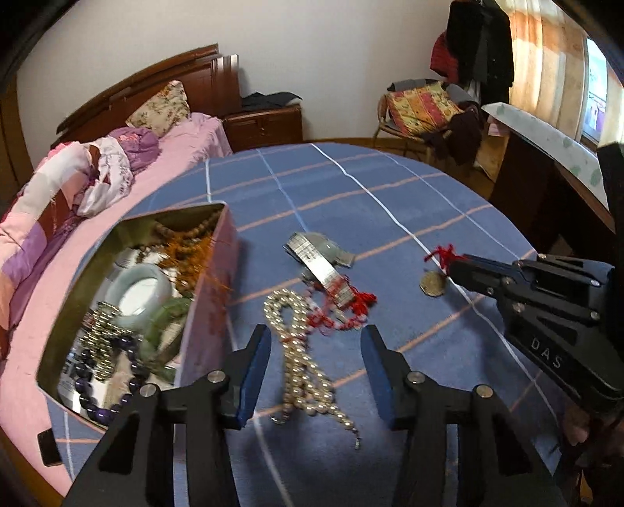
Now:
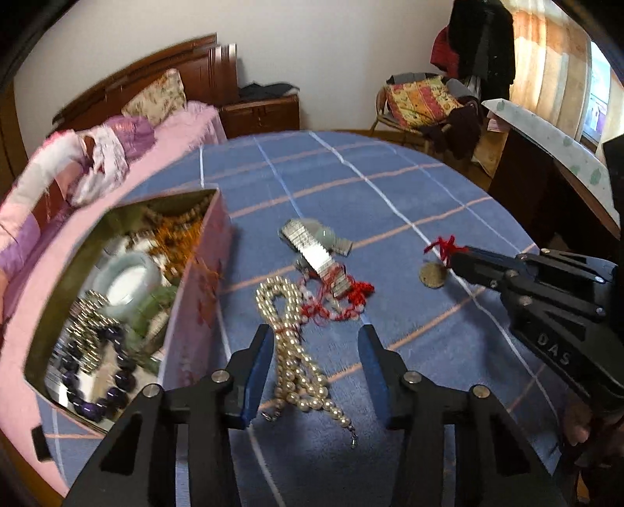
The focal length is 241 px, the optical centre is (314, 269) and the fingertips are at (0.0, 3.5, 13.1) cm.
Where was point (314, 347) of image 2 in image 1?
[320, 355]
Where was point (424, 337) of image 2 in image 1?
[425, 344]
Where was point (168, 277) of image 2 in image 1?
[179, 289]
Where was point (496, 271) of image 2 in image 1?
[493, 278]
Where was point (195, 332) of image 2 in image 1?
[207, 342]
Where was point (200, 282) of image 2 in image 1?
[211, 294]
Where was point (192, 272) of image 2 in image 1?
[204, 286]
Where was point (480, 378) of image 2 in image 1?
[480, 381]
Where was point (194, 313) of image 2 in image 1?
[205, 325]
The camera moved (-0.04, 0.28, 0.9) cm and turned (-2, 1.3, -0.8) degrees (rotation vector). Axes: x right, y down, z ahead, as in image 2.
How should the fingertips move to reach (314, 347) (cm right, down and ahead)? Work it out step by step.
In image 1: (320, 355)
Lens distortion: small
Without the rotation = (320, 355) rotated by (2, -1.3, 0.8) degrees = (313, 346)
Disparity in x = 313 − 314 = -1 px, too small to triangulate
Depth by eye ≈ 14.3 cm
Right of the camera ≈ 0.0 cm
Down from the camera ≈ 4.8 cm
Offset = (right, down, depth) − fingertips = (0.0, 4.8, 14.3) − (0.0, 3.5, 13.1) = (0.0, 1.3, 1.2) cm
Between the fingers? maybe
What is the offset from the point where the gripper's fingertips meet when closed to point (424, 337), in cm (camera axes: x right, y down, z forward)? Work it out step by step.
In image 1: (425, 344)
Lens distortion: too large to triangulate
Depth by eye ≈ 14.3 cm
Right of the camera ≈ 7.3 cm
Down from the camera ≈ 4.5 cm
Offset = (right, down, depth) − fingertips = (7.3, 4.5, 14.3) − (0.0, 3.5, 13.1) = (7.3, 1.0, 1.2) cm
Between the fingers? no
